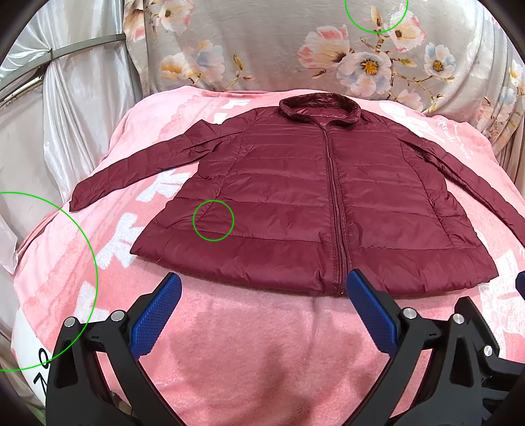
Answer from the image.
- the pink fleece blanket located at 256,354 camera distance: 15 cm
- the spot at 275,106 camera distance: 54 cm
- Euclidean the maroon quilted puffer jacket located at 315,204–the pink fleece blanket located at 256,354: 19 cm
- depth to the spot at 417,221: 21 cm
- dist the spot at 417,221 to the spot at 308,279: 18 cm
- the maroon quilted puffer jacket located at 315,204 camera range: 25 cm
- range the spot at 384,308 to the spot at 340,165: 29 cm
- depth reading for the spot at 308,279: 16 cm
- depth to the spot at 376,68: 48 cm
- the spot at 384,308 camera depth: 7 cm
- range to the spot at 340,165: 32 cm
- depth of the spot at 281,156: 35 cm
